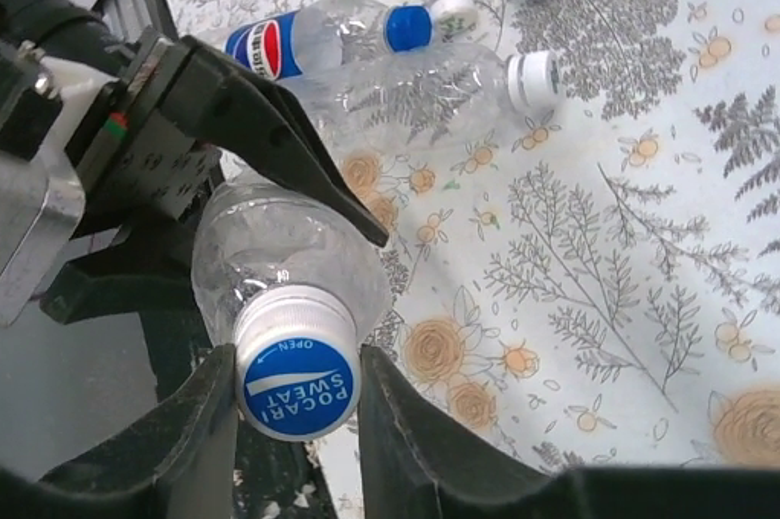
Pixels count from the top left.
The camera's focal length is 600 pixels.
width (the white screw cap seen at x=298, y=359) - 27 millimeters.
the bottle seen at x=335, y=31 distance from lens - 424 millimeters.
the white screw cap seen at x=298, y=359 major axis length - 39 millimeters.
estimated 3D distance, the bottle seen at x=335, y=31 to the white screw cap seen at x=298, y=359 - 353 millimeters.
